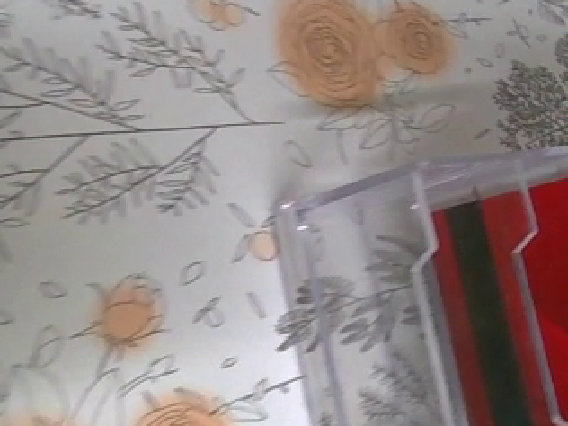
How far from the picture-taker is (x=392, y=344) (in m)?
0.226

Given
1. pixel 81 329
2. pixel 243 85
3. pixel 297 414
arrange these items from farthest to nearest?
pixel 243 85
pixel 297 414
pixel 81 329

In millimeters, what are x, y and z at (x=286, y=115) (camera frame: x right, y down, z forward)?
(1, -31, 229)

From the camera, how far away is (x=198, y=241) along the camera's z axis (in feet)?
0.660

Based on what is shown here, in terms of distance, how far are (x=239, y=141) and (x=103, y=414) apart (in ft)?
0.299

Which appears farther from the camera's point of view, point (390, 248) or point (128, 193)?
point (390, 248)

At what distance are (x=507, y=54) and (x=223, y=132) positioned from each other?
0.465 feet

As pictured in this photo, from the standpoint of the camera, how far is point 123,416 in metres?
0.177

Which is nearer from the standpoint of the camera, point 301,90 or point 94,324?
point 94,324

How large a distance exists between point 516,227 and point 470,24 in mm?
115

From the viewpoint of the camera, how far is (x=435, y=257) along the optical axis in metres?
0.216

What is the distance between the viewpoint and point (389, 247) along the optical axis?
23.6cm

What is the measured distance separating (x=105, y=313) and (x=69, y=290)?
0.011m

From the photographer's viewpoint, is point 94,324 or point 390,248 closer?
point 94,324

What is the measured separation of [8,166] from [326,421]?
0.116 m

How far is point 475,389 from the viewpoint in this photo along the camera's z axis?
0.676 ft

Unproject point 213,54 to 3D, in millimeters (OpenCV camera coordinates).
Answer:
(-22, -49, 221)

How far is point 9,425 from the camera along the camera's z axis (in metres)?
0.162

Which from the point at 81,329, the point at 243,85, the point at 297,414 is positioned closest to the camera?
the point at 81,329

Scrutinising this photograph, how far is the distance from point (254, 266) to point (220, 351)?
0.028 metres

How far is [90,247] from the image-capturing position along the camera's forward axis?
0.185 meters

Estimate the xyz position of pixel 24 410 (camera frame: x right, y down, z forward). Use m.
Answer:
(-0.063, 0.048, 0.165)

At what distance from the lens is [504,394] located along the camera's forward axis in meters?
0.202
